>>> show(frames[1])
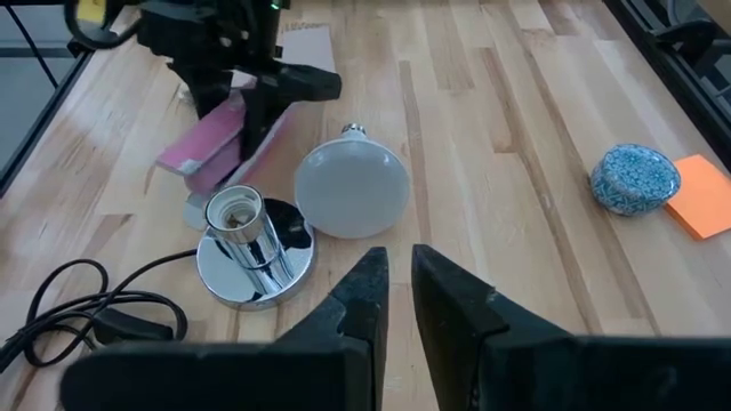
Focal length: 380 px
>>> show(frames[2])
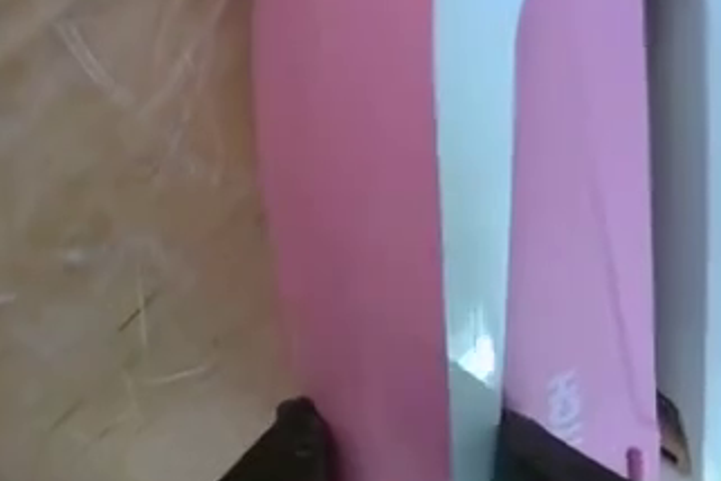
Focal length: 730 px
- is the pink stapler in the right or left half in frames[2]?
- Right.
